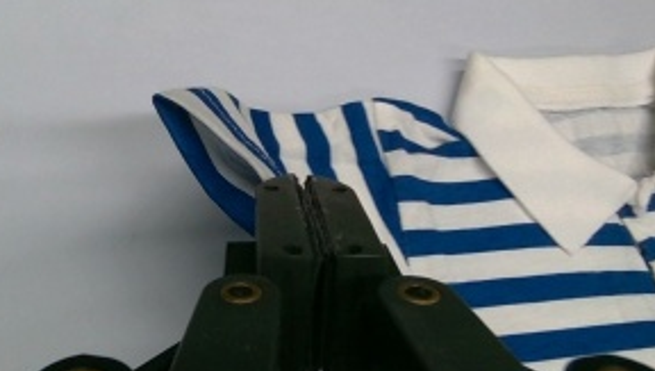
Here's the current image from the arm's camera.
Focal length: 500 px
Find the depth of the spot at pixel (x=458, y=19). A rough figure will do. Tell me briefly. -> Roughly 9 inches from the viewpoint.
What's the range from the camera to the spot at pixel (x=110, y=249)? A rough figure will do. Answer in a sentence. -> Its depth is about 5 inches.
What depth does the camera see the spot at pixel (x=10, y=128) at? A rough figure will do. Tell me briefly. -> About 5 inches.
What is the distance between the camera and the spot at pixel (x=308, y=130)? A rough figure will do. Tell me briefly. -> Around 7 inches.
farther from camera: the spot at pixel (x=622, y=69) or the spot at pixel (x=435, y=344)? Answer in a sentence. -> The spot at pixel (x=622, y=69), it's more distant.
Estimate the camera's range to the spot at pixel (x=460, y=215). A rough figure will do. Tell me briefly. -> Roughly 7 inches.
